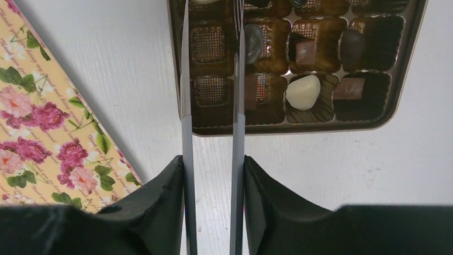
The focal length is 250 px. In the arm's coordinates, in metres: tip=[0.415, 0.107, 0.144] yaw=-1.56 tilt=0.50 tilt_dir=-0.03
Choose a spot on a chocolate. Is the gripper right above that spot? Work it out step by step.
Chocolate: at (353, 40)
Where the gripper would land: (213, 105)
Offset right in the picture ≈ 0.119 m
Offset up in the picture ≈ 0.063 m
Picture right, in the arm's axes = (cos(yaw), sin(yaw)) = (cos(-1.56), sin(-1.56)) = (0.011, -1.000)
Picture up, in the arm's axes = (-sin(yaw), cos(yaw)) = (1.000, 0.011)
Move = offset right · picture right + offset up · picture up = 0.119 · (0.011, -1.000) + 0.063 · (1.000, 0.011) = (0.064, -0.118) m
New position = tip + move = (0.415, 0.107) + (0.064, -0.118) = (0.479, -0.011) m
Distance to move = √(0.064² + (-0.118)²) = 0.134 m
Lined up (within 0.02 m)? 0.134 ≥ 0.02, so no
